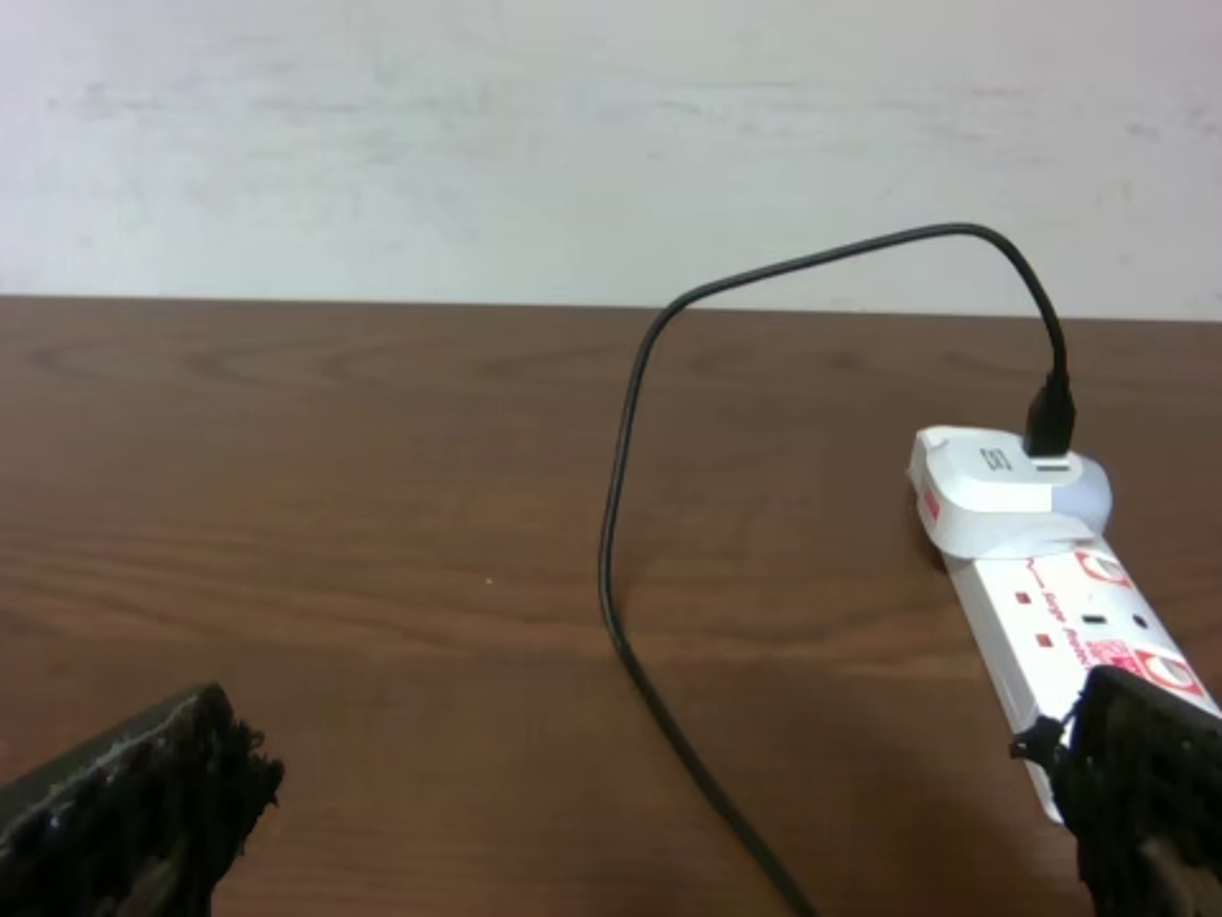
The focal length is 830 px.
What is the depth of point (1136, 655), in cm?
28.3
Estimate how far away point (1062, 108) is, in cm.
52.0
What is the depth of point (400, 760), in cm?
28.2
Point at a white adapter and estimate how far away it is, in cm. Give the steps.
Pixel: (1011, 510)
Endpoints: (971, 623), (1113, 554)
Size in the image = √((1113 − 971)² + (623 − 554)²) = 158 px
Physical size ≈ 6.4 cm
Distance = focal length × physical size ÷ size in the image = 830 × 6.4 ÷ 158 = 33.6 cm
